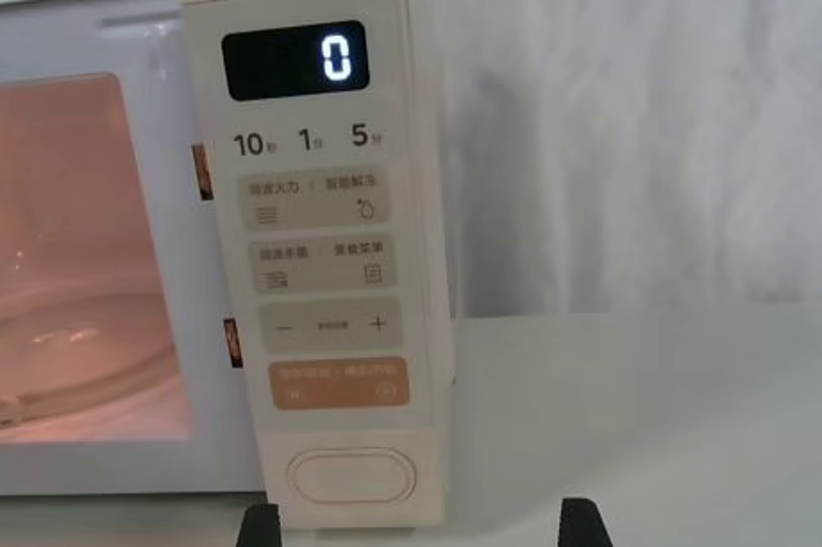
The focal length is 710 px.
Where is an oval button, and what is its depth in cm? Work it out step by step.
Location: (349, 476)
Edges: (286, 478), (415, 474)
Apparent size = √((415 - 286)² + (478 - 474)²) = 129 px
Real size ≈ 5.8 cm
Distance = focal length · real size / apparent size = 710 · 5.8 / 129 = 31.9 cm
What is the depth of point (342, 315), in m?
0.29
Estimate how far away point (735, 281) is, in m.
0.63
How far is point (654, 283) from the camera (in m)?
0.64
